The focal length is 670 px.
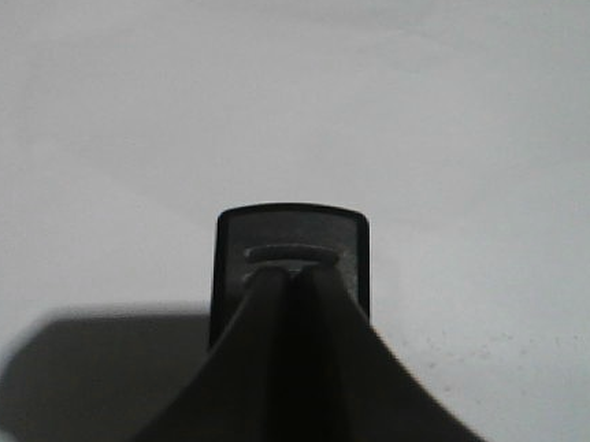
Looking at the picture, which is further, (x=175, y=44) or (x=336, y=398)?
(x=175, y=44)

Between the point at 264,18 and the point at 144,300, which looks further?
the point at 264,18

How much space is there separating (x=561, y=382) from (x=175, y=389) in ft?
0.341

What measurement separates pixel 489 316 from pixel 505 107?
6.4 cm

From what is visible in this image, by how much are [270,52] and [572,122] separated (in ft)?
0.315

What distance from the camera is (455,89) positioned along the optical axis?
0.208 m

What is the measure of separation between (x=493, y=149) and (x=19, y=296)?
14.6 cm

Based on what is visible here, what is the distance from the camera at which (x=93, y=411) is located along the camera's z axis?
191 millimetres

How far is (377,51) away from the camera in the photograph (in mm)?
213

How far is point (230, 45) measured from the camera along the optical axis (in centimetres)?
21.6

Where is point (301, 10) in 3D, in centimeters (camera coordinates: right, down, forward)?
(0.2, -7.0, 21.8)

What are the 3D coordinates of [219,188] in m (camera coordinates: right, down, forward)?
(-0.023, -0.010, 0.204)

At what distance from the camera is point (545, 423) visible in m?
0.186

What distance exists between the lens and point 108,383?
0.632 feet

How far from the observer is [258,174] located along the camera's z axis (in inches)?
8.07

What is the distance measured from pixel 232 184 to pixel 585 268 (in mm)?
104

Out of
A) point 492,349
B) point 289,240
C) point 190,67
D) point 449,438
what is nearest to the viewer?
point 449,438

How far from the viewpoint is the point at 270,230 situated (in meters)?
0.137

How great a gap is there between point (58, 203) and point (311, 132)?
0.080 metres

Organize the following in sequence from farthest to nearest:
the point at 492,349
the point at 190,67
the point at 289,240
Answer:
the point at 190,67, the point at 492,349, the point at 289,240

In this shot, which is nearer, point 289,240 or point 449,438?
point 449,438

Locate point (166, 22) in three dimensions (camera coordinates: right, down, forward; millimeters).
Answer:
(-43, -66, 220)

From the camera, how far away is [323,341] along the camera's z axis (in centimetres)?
9.4
